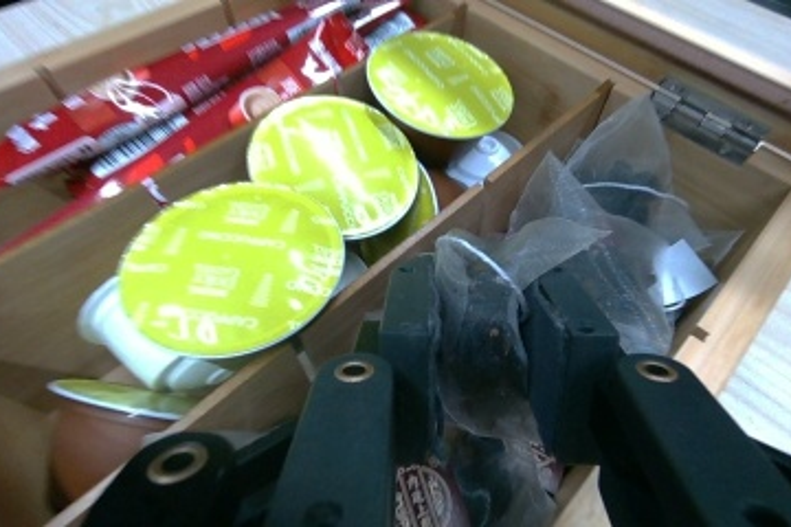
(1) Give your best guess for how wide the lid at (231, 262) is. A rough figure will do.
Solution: 5 centimeters.
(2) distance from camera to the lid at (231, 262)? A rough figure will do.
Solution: 11 centimeters.
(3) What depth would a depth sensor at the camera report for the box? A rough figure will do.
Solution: 15 centimeters.
